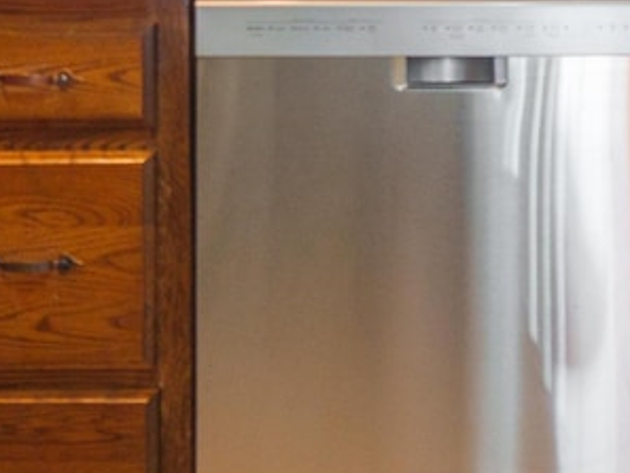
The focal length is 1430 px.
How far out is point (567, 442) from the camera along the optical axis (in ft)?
5.06

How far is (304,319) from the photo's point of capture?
1564 mm

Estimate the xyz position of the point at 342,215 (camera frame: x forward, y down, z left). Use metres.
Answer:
(1.56, -0.02, -0.03)

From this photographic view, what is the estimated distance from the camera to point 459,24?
60.8 inches

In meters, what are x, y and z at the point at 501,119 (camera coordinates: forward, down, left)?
(1.54, -0.13, -0.20)

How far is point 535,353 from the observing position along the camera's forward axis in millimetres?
1541

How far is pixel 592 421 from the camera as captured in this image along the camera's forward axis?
1537 mm

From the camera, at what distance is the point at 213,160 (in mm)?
1577

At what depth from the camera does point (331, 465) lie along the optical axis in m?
1.56

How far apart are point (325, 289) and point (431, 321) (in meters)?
0.12

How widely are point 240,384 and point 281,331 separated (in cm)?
7

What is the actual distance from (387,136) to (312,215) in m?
0.12

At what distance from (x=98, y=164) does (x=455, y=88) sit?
0.40m

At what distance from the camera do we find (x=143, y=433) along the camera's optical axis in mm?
1614

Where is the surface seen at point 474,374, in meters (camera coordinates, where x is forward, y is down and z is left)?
(1.55, 0.15, -0.17)

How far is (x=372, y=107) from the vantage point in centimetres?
155

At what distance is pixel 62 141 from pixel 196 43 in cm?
19

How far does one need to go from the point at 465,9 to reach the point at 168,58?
33 cm
